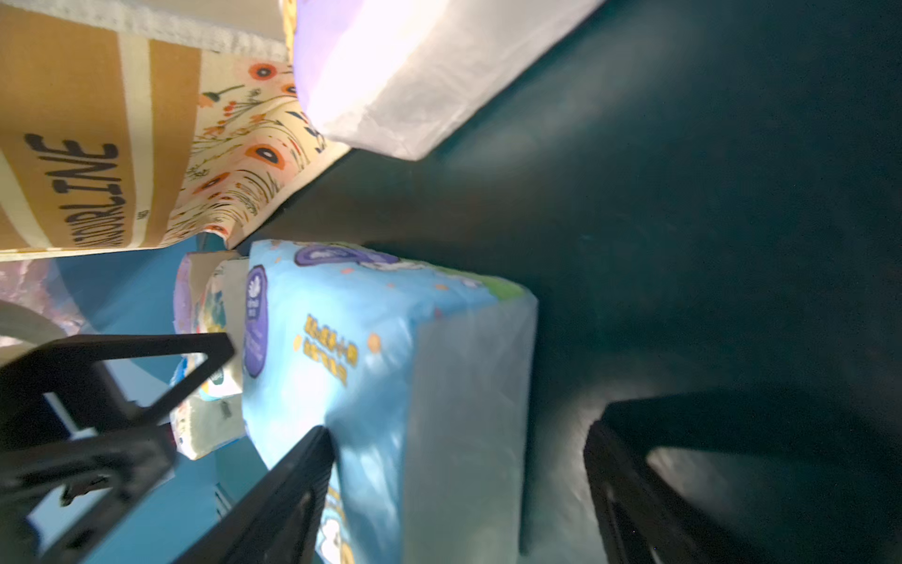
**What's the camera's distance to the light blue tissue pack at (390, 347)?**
7.5cm

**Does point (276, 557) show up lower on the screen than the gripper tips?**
Yes

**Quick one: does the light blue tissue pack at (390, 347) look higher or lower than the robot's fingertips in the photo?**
Higher

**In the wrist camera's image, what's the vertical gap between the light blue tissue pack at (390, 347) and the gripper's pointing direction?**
Up 4.0cm

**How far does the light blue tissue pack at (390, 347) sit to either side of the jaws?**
Left 1.9cm

